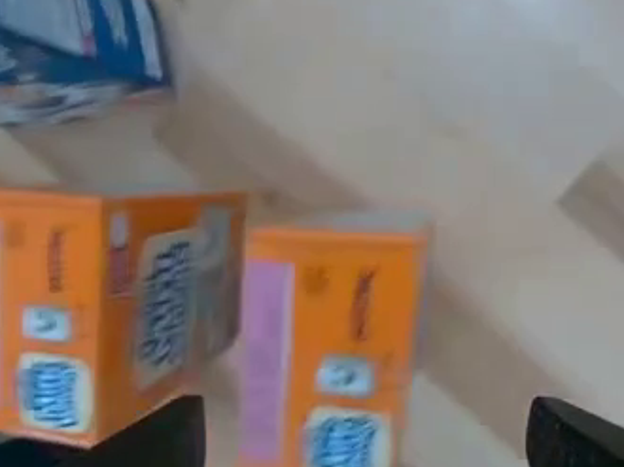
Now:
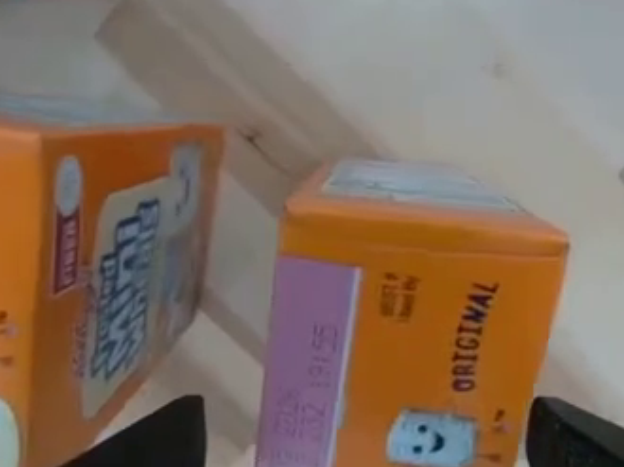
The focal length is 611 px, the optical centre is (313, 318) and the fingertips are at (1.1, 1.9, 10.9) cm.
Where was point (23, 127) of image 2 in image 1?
[93, 195]
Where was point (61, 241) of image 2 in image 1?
[114, 262]
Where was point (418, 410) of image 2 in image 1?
[335, 355]
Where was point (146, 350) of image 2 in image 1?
[187, 354]
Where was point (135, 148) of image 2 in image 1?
[168, 207]
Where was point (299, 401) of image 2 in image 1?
[263, 353]
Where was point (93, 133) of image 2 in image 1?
[138, 197]
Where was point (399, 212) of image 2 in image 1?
[317, 227]
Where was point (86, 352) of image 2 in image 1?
[136, 341]
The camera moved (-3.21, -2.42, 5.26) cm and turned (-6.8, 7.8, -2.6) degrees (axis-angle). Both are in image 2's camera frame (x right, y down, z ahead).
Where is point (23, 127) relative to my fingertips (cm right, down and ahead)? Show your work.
Same point in image 1: (93, 195)
Lens distortion: small
With the camera's turn undone = (93, 195) rotated by (6.8, -7.8, 2.6) degrees = (-8, 94)
Shift in y = 94 - 127 = -33 px
Pixels from centre = 94 - 318 = -224 px
Depth = (focal length · move down - pixels from centre · move ahead) / shift = (611 · (-2.42) - (-224) · 5.26) / (-33) = (-1478.62 - (-1178.24)) / (-33) = -300.38 / (-33) = 9.1 cm
Right of the camera = (x - centre x) · depth / focal length = (23 - 313) · 9.1 / 611 = -4.3 cm
Down from the camera = (y - centre y) · depth / focal length = (127 - 318) · 9.1 / 611 = -2.8 cm
From the fingertips = (right, down, depth) - fingertips = (-4.3, -2.8, 9.1) - (1.1, 1.9, 10.9) = (-5.4, -4.7, -1.8) cm
Would closing now pinch that exact spot? no
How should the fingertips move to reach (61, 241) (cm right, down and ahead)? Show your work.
Same point in image 1: (114, 262)
Lens distortion: small
With the camera's turn undone = (114, 262) rotated by (6.8, -7.8, 2.6) degrees = (17, 171)
Shift in y = 171 - 241 = -70 px
Pixels from centre = 171 - 318 = -147 px
Depth = (focal length · move down - pixels from centre · move ahead) / shift = (611 · (-2.42) - (-147) · 5.26) / (-70) = (-1478.62 - (-773.22)) / (-70) = -705.4 / (-70) = 10.1 cm
Right of the camera = (x - centre x) · depth / focal length = (61 - 313) · 10.1 / 611 = -4.2 cm
Down from the camera = (y - centre y) · depth / focal length = (241 - 318) · 10.1 / 611 = -1.3 cm
From the fingertips = (right, down, depth) - fingertips = (-4.2, -1.3, 10.1) - (1.1, 1.9, 10.9) = (-5.3, -3.2, -0.8) cm
Would closing now pinch that exact spot? no
